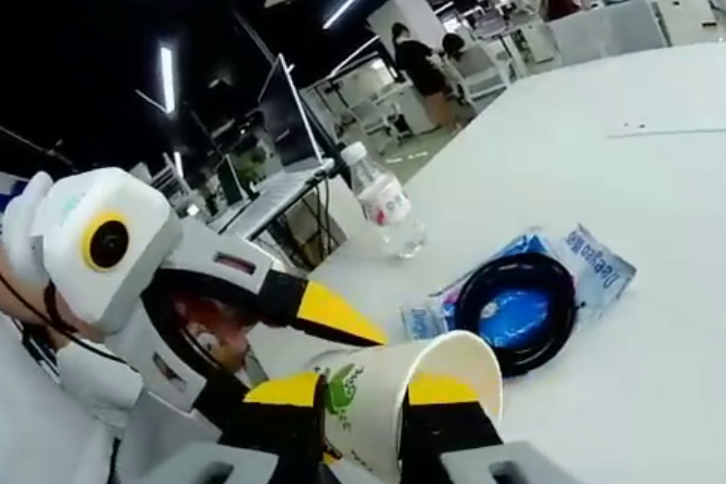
Operator: Suppose both were swapped for identical balls at the same spots. Which ball would appear tinier, the bottle near (388, 210) or the paper cup near (368, 379)?
Robot: the bottle
Operator: Scanning this photo from bottom to top, which of the paper cup near (368, 379) or the bottle near (388, 210) do you reach last?
Robot: the bottle
